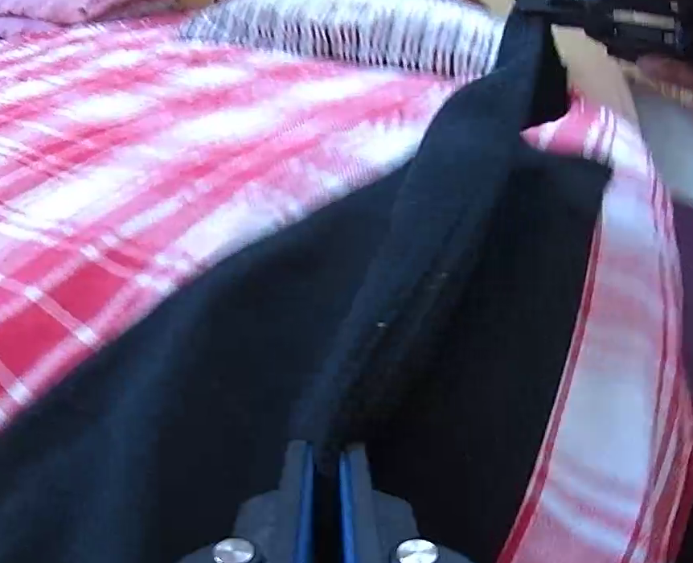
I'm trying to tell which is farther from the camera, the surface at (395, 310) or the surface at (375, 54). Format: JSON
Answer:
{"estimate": "surface at (375, 54)"}
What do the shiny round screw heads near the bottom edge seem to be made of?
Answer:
Metal
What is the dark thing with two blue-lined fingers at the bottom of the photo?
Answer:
A gripper
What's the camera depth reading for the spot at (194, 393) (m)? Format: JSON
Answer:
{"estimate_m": 0.16}
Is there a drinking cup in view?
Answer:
No, there isn't one.
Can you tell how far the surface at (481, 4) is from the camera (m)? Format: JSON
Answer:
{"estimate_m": 0.87}
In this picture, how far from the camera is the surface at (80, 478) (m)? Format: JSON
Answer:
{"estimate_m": 0.13}
